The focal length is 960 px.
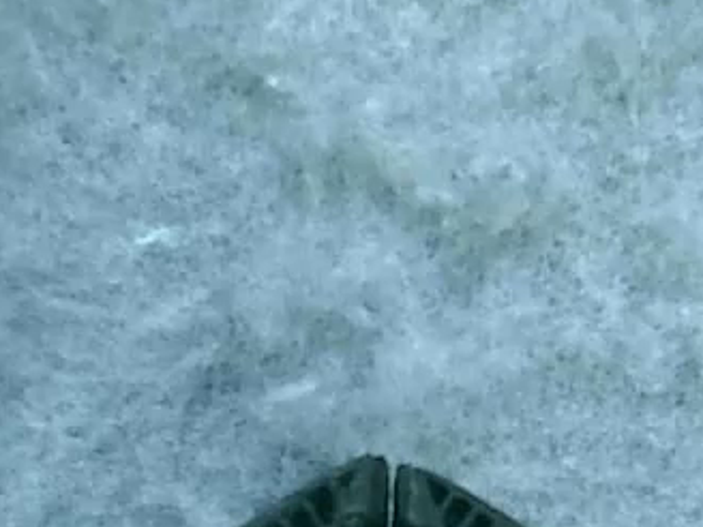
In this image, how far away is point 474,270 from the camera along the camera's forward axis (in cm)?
13.7

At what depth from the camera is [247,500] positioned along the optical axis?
13.6 cm

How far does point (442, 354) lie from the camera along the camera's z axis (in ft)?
0.445

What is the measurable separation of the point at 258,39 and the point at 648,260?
0.066 metres

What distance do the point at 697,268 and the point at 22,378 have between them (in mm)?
97

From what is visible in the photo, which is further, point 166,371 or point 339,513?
point 166,371

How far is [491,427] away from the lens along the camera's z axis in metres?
0.133

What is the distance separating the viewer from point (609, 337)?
133mm

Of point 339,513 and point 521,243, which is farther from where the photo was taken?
point 521,243

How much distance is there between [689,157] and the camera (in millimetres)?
136

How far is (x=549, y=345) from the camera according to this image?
134 mm

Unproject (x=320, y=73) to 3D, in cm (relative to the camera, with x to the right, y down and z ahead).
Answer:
(-0.4, -2.8, 14.6)

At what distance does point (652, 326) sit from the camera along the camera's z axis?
13.2 cm

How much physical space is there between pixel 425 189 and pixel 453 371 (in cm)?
2.7

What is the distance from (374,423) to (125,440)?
0.035 m

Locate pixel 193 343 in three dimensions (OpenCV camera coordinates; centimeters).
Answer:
(-2.2, 1.2, 14.1)

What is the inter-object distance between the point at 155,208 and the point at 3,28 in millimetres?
37

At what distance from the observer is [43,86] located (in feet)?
0.498

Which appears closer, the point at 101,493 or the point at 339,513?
the point at 339,513

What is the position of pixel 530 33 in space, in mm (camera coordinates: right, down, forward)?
(27, -34, 143)

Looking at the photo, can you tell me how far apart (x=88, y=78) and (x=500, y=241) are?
2.60 inches
